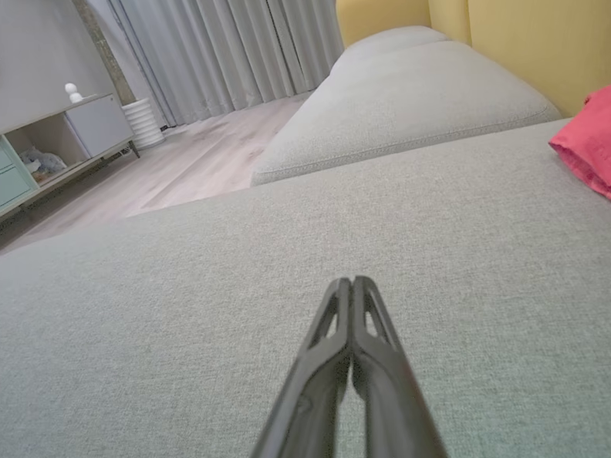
### What distance is the point at column 141, row 119 from the camera at?
The depth is 3.31 m.

### How far is it from the point at column 141, row 119 over to the point at column 187, row 65?
About 0.85 m apart.

### the depth at the point at column 356, row 439?
The point at column 356, row 439 sits about 0.16 m away.

